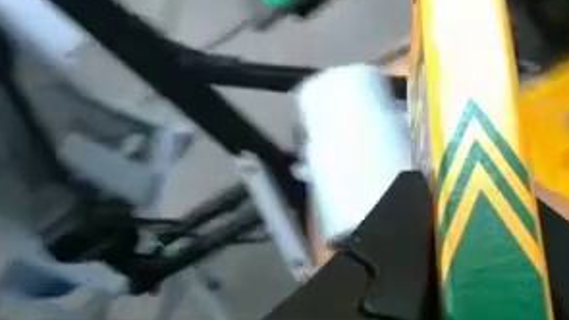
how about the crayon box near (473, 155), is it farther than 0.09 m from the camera no
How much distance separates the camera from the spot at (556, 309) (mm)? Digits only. 62
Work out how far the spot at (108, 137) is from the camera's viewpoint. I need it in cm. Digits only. 171.7
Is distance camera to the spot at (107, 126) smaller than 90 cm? no
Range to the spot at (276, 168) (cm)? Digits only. 72.9
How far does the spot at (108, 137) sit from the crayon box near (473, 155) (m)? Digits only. 1.711
